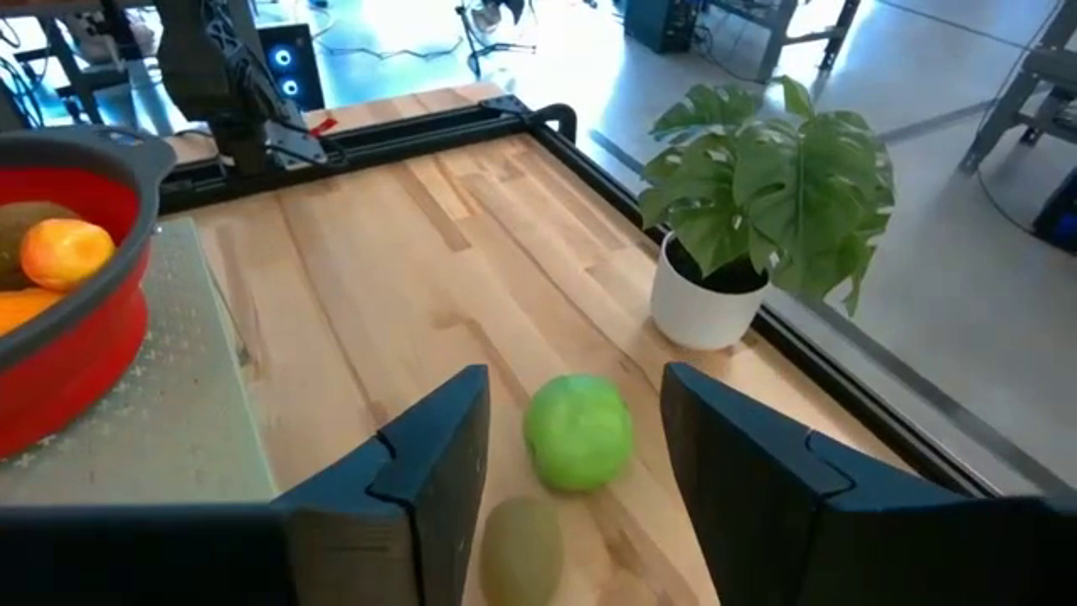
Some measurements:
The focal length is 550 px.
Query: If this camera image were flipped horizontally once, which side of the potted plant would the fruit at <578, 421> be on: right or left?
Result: right
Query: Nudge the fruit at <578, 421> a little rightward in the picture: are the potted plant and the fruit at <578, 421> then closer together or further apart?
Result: closer together
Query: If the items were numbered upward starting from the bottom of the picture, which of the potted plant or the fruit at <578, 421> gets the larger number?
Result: the potted plant
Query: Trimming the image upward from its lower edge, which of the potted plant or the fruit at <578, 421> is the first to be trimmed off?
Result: the fruit
